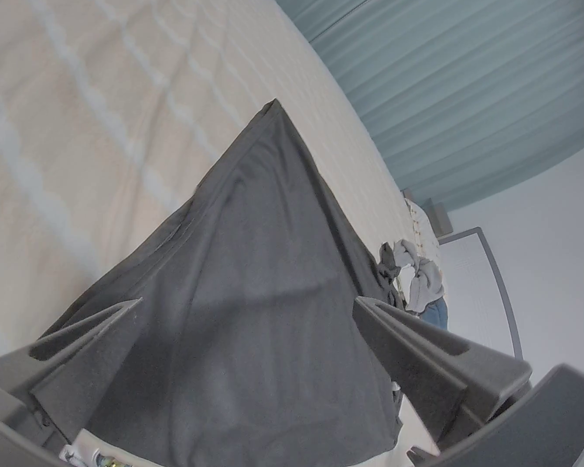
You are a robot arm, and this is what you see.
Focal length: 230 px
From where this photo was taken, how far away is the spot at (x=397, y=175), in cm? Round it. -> about 170 centimetres
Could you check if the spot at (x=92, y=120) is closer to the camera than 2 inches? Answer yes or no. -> no
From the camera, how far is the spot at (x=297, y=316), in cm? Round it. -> about 23 centimetres
